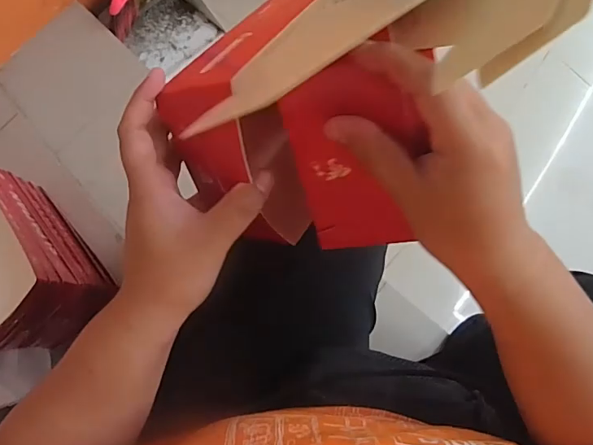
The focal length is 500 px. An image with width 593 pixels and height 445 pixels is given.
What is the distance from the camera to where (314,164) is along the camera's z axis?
0.841ft

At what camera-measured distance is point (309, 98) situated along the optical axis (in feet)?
0.756

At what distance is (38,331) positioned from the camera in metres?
0.473

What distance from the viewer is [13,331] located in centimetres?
42.9

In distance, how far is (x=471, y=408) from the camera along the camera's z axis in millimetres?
372

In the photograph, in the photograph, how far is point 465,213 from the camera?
0.699ft

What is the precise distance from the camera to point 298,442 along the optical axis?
248 mm

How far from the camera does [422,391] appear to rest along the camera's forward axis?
0.384 m
